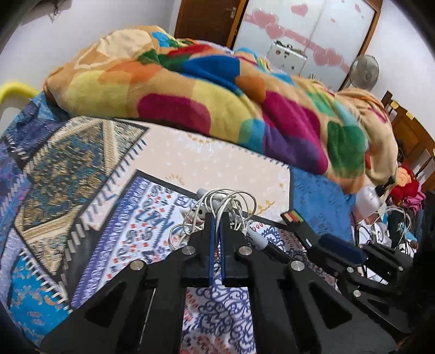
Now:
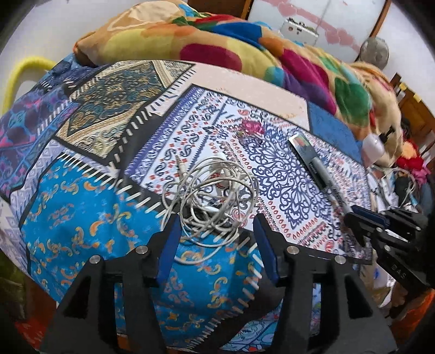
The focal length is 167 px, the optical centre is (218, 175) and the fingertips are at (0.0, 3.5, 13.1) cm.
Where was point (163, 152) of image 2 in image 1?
[102, 284]
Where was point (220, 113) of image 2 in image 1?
[165, 225]
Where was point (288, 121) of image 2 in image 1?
[260, 218]
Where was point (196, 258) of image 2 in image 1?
out of view
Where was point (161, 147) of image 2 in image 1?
[100, 277]
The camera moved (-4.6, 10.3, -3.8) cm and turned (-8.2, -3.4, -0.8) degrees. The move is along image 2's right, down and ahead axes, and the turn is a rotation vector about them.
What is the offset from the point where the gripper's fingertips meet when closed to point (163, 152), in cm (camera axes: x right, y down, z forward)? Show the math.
Match in image 1: (102, 284)
Lens distortion: too large to triangulate
Depth by eye: about 15.5 cm
Right of the camera: about -5.3 cm
Down from the camera: about -2.2 cm
Offset = (right, down, depth) - fingertips = (-5.3, -2.2, 15.5) - (0.0, 3.5, 13.1) = (-5.3, -5.7, 2.4) cm
Between the fingers? no
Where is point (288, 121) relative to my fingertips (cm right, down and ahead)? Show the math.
Match in image 1: (260, 218)
Lens distortion: too large to triangulate
Depth by eye: about 22.0 cm
Right of the camera: about 10.3 cm
Down from the camera: about -8.0 cm
Offset = (right, down, depth) - fingertips = (10.3, -8.0, 22.0) - (0.0, 3.5, 13.1) = (10.3, -11.5, 8.9) cm
Between the fingers? no
